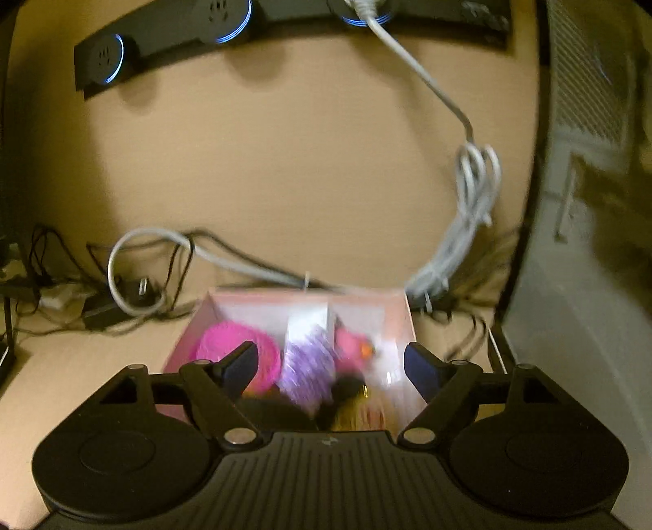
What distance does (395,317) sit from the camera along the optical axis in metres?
0.27

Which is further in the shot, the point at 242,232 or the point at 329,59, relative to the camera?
the point at 242,232

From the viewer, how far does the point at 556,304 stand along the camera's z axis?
179mm

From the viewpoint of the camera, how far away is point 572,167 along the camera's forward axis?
0.595 ft

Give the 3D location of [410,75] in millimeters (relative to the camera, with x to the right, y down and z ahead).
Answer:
(73, -186, 228)

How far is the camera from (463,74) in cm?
21.9

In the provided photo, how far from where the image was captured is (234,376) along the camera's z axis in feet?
0.33

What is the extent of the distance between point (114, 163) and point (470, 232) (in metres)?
0.42

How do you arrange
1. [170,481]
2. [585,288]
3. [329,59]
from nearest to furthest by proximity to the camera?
[170,481], [585,288], [329,59]

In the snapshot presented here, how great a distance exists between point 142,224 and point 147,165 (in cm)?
8.1

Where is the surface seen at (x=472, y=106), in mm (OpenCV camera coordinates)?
(135, -164, 235)

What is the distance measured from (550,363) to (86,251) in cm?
59.6

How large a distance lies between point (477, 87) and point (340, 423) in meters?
0.31

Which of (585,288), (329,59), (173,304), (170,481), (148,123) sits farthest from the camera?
(173,304)

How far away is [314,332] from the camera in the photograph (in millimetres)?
256

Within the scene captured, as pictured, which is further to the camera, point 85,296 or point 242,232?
point 85,296

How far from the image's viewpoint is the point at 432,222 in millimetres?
306

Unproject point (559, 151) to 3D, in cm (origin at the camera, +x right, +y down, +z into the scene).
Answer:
(17.9, -9.9, 17.3)

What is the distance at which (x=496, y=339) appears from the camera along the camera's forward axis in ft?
0.87

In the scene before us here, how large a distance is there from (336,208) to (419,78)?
0.16m

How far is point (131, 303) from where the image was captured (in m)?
0.33

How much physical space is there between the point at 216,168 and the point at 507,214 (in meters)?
0.32

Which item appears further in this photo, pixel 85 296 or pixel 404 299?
pixel 85 296
